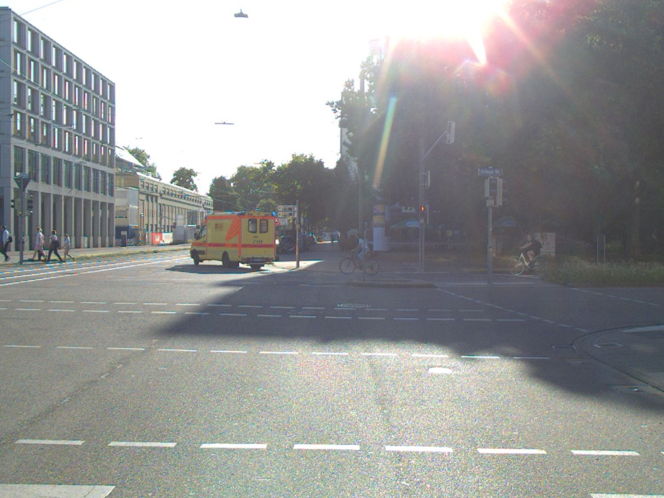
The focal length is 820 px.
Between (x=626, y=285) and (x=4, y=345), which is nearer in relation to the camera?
(x=4, y=345)

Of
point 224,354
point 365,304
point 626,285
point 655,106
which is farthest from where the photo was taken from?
point 655,106

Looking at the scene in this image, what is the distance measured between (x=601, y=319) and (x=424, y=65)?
3536cm

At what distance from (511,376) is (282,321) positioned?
6544 millimetres

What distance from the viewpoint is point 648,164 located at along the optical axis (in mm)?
42972

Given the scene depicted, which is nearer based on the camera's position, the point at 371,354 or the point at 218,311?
the point at 371,354

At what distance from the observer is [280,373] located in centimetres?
964

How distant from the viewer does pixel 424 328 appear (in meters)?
14.5

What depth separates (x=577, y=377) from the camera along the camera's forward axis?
964cm

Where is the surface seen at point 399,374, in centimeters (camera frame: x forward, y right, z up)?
(960, 79, -140)

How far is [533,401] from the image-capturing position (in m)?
8.15

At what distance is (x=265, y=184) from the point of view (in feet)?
260

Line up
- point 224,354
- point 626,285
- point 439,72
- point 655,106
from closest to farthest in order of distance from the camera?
point 224,354 < point 626,285 < point 655,106 < point 439,72

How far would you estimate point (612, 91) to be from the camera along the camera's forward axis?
4235 centimetres

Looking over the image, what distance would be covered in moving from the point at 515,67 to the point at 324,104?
544 inches

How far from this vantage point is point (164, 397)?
26.6ft

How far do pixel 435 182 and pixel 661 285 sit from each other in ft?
74.3

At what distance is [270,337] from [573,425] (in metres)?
6.55

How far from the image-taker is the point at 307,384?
892 cm

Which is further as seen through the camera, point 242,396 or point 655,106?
point 655,106

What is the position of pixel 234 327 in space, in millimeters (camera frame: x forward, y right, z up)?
(14289, -1677, -1288)

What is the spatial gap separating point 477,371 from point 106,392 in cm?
440

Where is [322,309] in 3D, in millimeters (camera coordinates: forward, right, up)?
(17919, -198, -1245)
